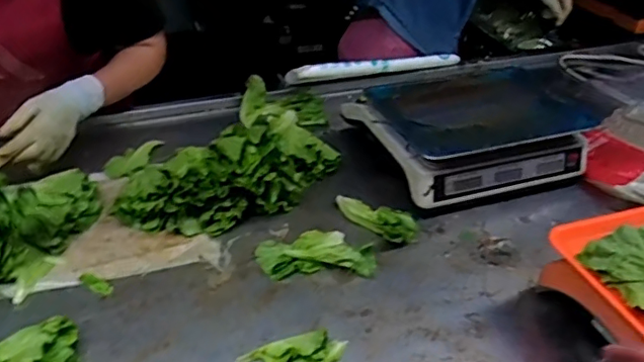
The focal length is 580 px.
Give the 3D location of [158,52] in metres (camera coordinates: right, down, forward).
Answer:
(-0.309, -0.244, 1.086)

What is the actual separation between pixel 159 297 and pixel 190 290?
0.041 m

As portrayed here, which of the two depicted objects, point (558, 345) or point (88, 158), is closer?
point (558, 345)

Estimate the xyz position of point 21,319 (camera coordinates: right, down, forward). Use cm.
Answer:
(-37.6, 17.3, 72.1)

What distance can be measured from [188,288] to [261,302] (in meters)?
0.101

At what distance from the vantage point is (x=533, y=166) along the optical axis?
0.928 metres

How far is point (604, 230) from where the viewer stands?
688 millimetres

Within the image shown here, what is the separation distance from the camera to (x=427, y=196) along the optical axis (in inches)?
34.33

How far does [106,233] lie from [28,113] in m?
0.218

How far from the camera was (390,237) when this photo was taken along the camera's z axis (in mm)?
834

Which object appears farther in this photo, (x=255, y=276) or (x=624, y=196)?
(x=624, y=196)

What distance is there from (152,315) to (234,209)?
19.5cm

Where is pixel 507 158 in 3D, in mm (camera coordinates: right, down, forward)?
(289, -35, 895)

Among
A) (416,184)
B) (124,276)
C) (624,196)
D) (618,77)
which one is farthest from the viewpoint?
(618,77)

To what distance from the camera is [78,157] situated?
1.042 metres

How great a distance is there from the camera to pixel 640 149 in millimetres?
1103

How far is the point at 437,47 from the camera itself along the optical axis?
5.270 feet

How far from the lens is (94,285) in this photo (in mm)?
750

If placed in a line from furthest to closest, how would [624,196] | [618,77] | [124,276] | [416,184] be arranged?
[618,77] → [624,196] → [416,184] → [124,276]

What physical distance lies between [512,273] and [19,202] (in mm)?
661

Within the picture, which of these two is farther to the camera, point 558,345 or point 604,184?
point 604,184

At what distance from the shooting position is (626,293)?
614 mm

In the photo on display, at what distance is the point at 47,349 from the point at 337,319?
13.15 inches
